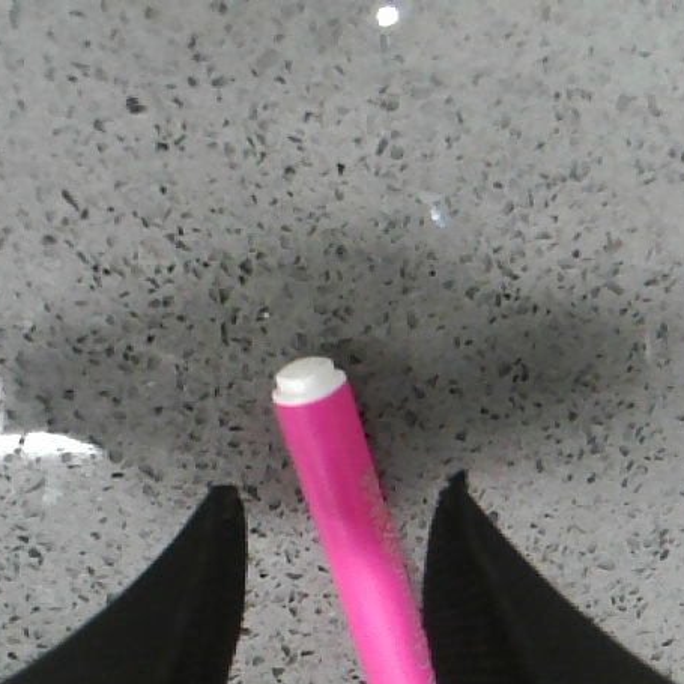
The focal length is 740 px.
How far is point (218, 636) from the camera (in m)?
0.088
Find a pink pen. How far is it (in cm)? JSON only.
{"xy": [314, 399], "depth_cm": 14.3}
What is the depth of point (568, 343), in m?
0.163
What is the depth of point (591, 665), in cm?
7.1
